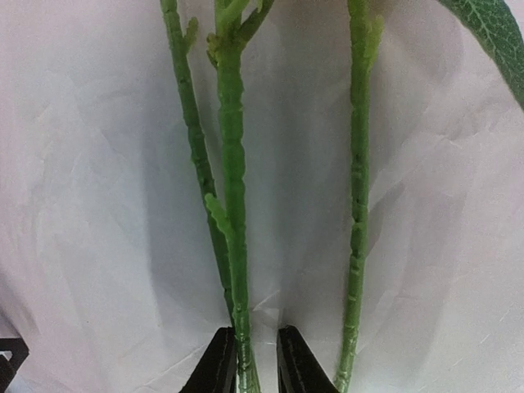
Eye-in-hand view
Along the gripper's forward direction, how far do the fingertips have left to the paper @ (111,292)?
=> 0.7 inches
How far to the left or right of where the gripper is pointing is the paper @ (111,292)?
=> left 2.6 inches
